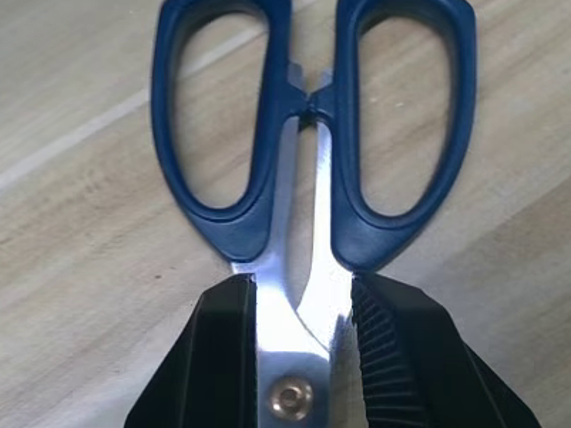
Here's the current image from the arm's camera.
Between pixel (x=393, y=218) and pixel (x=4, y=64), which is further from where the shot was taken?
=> pixel (x=4, y=64)
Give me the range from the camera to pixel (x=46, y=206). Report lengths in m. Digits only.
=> 0.146
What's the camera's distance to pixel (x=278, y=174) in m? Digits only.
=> 0.138
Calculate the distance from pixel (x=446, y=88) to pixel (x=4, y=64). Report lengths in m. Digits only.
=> 0.125
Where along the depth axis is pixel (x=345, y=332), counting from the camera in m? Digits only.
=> 0.126
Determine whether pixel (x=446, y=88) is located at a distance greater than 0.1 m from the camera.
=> Yes.
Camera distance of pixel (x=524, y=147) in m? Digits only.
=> 0.144
